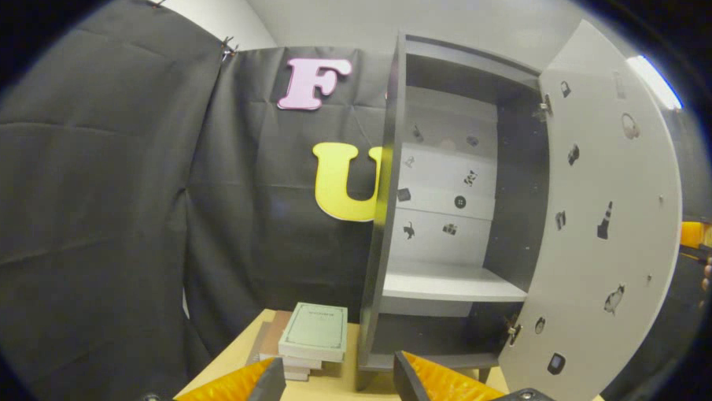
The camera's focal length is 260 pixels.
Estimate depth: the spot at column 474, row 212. 73.7 centimetres
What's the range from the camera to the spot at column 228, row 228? 87.2 centimetres
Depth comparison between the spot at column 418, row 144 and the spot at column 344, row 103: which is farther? the spot at column 344, row 103
